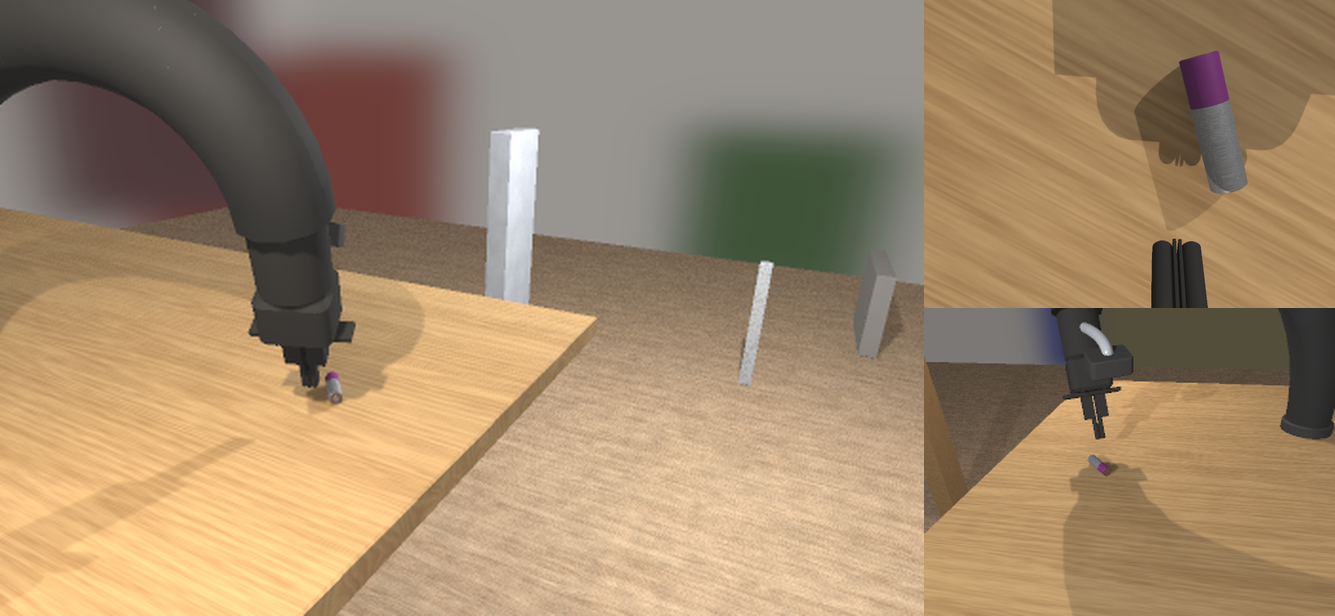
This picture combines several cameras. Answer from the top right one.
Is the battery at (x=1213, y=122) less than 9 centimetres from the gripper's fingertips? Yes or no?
yes
